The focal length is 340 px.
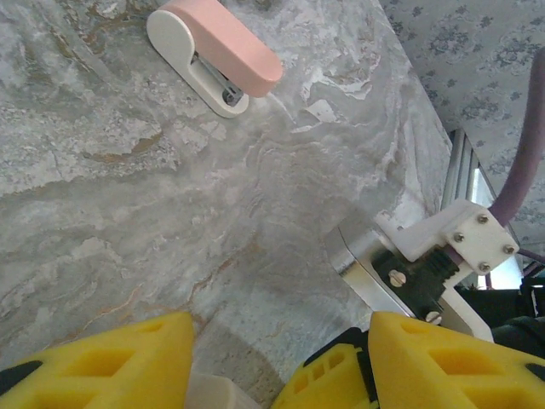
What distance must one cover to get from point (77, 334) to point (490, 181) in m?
0.632

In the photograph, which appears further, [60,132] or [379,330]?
[60,132]

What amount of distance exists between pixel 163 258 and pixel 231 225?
1.69 inches

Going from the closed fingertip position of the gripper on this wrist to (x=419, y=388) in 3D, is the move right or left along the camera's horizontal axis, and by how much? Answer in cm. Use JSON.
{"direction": "right", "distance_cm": 2.5}

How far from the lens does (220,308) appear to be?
0.559 ft

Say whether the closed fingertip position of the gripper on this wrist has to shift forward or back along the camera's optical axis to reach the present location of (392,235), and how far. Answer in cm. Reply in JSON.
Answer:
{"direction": "forward", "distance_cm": 3.0}

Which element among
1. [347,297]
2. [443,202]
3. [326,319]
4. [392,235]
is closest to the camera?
[392,235]

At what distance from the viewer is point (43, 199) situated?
127 mm

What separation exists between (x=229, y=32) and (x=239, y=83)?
24mm

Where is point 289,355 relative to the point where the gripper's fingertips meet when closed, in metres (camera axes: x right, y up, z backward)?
(0.006, -0.053, -0.102)

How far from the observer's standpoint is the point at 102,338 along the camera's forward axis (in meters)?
0.072

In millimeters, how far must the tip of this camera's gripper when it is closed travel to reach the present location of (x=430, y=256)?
57

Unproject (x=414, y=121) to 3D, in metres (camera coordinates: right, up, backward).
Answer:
(0.164, 0.100, -0.397)

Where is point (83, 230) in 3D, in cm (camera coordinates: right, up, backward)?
(-7.8, -1.0, -13.4)

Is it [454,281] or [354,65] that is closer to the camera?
[454,281]

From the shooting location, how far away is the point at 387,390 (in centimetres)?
7.8

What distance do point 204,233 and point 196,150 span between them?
44 mm

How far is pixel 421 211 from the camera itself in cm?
36.1

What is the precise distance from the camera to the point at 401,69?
401mm

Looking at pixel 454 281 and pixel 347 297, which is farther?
pixel 347 297

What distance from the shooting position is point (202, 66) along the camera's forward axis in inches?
7.12

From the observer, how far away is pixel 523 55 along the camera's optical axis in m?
0.422

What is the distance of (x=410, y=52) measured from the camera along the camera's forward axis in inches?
19.20

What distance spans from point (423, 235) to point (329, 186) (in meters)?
0.142

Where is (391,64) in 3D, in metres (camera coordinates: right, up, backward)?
(0.132, 0.162, -0.384)

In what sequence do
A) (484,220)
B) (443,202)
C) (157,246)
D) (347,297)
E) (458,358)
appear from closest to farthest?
1. (458,358)
2. (484,220)
3. (157,246)
4. (347,297)
5. (443,202)
